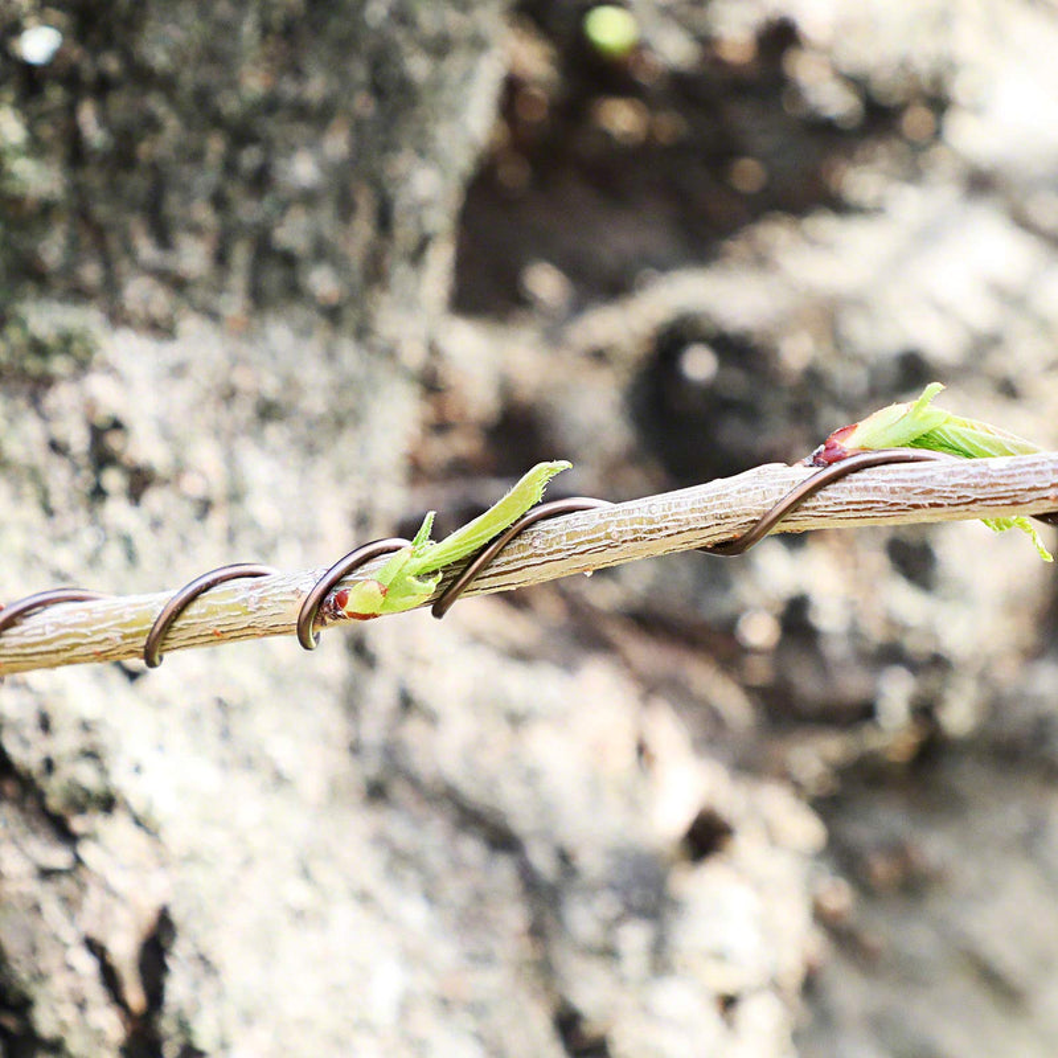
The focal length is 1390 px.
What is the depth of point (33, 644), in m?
0.181
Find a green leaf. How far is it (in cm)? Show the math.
Location: (433, 556)
Opposite edges: (348, 616), (570, 463)
Size in pixels = √((570 − 348)² + (616 − 463)²) = 270 px
Physical size ≈ 3.2 cm
Depth = focal length × physical size ÷ size in pixels = 1390 × 3.2 ÷ 270 = 16.5 cm
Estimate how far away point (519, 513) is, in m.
0.164
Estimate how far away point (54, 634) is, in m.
0.181
